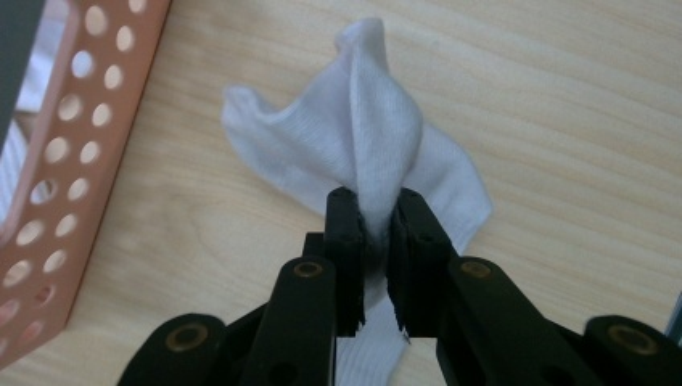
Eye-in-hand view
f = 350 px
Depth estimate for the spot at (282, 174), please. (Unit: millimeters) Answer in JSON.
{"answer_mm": 135}

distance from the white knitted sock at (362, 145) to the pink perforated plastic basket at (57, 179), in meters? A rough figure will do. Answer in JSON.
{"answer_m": 0.11}

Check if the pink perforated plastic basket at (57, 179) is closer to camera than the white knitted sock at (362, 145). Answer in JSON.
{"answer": false}

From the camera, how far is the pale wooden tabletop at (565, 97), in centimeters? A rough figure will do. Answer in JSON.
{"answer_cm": 15}

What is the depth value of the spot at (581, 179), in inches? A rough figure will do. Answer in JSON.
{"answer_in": 6}

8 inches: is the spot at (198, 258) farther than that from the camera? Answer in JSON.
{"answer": false}

